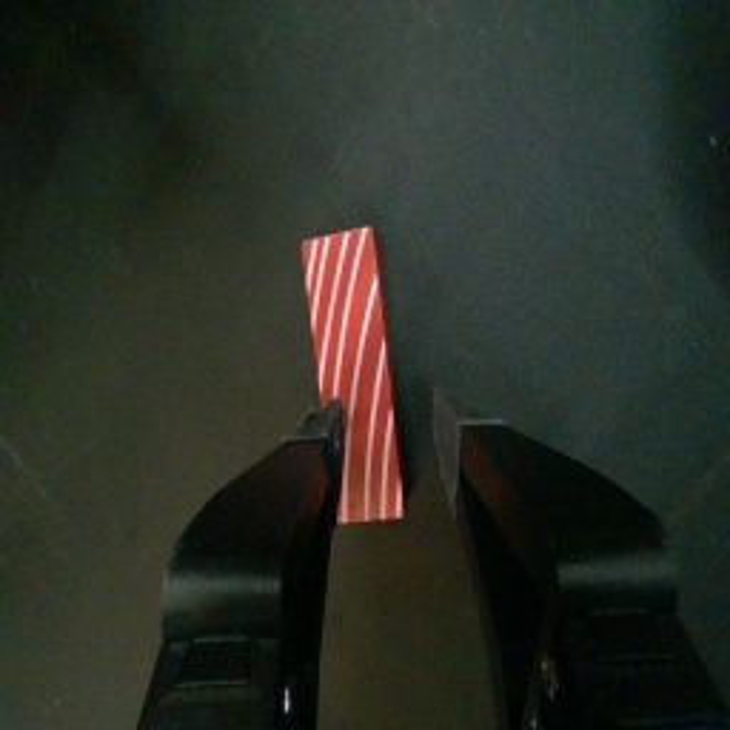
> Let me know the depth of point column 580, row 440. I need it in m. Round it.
0.14
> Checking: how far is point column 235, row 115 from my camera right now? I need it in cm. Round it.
16
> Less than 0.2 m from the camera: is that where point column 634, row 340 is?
yes
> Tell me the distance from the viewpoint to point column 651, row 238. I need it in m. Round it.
0.14
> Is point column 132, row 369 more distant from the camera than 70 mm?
yes
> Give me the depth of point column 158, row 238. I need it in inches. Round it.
6
